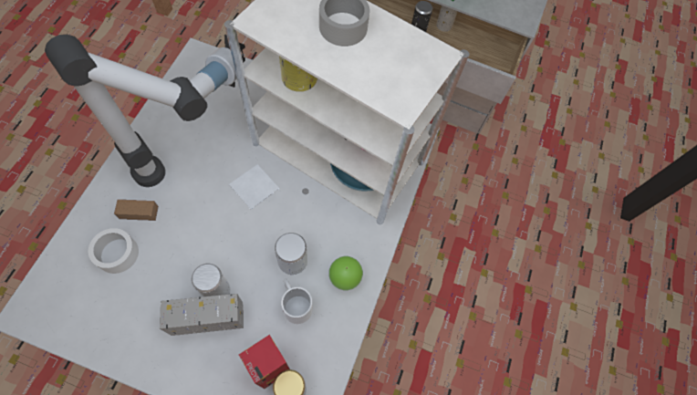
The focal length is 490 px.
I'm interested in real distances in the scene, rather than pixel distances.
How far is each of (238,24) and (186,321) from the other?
62.9 cm

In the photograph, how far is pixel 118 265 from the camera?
115.5 centimetres

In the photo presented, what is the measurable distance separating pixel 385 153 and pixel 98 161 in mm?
1655

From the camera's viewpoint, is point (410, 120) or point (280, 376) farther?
point (280, 376)

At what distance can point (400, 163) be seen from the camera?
97.9 centimetres

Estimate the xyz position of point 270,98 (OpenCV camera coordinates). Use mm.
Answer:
(-197, -249, 1244)

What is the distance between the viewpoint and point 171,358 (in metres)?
1.123

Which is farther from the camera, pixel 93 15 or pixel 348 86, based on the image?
pixel 93 15

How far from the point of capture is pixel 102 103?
3.239 feet

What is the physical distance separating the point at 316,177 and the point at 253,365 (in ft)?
1.782

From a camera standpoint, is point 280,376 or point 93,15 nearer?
point 280,376

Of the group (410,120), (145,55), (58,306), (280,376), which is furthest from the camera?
(145,55)

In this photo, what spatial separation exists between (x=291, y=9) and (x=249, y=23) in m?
0.089

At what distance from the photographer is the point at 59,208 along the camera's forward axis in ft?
6.853

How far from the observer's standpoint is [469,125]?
232.6 centimetres

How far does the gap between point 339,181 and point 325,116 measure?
254 mm

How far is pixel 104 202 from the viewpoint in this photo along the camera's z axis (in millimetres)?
1268

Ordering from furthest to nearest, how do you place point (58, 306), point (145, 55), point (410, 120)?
point (145, 55) → point (58, 306) → point (410, 120)

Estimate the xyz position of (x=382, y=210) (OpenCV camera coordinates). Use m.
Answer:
(0.084, 0.031, 1.201)

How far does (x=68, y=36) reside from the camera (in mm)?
889

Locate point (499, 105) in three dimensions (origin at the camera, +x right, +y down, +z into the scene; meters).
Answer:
(0.757, -0.462, 2.444)

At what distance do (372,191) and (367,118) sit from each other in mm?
300

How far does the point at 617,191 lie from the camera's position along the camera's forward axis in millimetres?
2280
